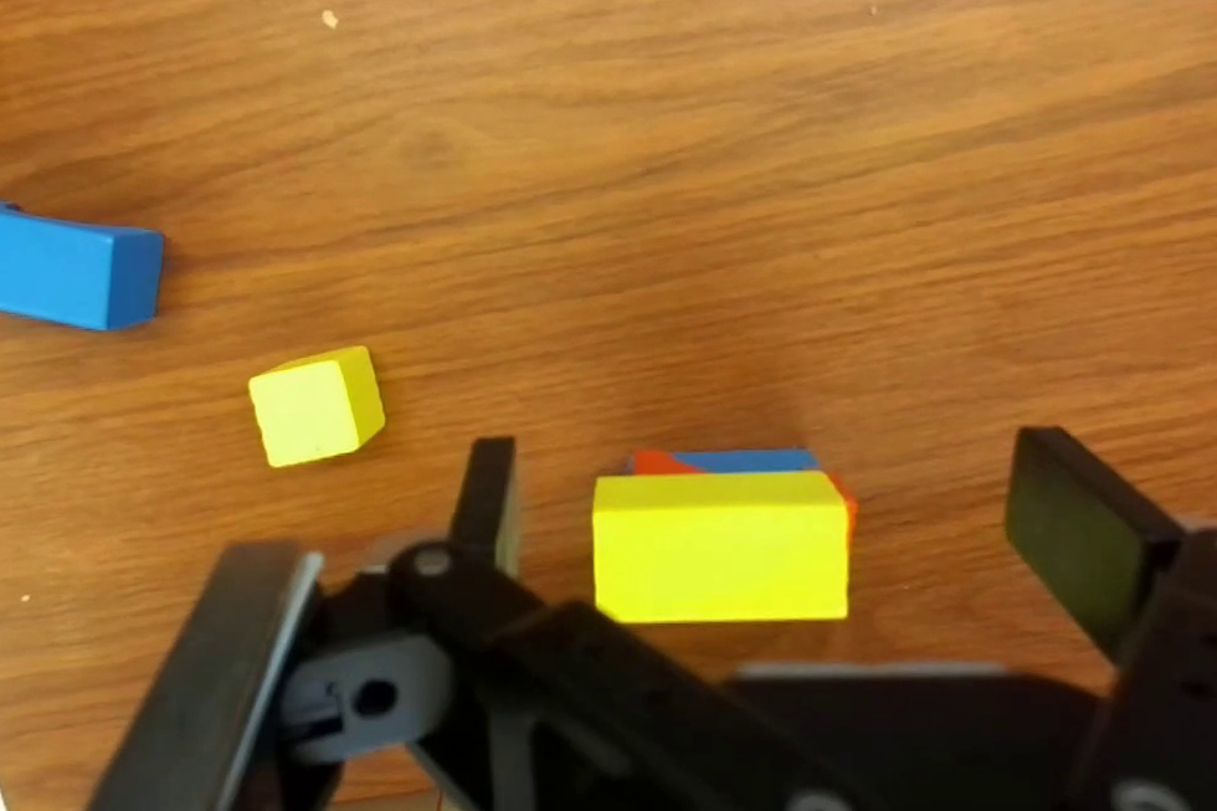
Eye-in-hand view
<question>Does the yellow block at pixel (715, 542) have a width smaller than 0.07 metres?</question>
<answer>yes</answer>
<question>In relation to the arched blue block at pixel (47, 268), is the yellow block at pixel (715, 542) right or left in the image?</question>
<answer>right</answer>
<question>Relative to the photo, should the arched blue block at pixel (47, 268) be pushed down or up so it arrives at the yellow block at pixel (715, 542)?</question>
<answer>down</answer>
